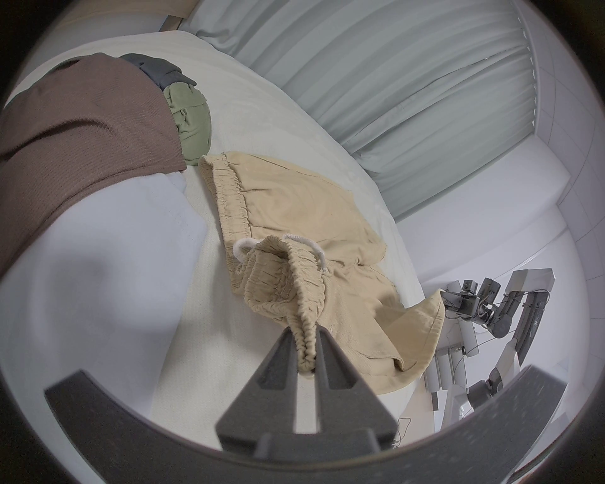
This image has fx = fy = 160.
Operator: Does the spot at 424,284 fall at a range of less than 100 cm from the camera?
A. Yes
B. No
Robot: B
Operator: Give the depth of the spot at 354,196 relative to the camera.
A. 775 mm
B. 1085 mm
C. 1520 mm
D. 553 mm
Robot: D
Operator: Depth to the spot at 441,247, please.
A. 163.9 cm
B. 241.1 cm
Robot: A
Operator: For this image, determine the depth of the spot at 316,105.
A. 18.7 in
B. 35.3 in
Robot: B
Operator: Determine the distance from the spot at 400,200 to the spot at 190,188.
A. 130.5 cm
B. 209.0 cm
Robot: B
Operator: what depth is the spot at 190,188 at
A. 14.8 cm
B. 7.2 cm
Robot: A
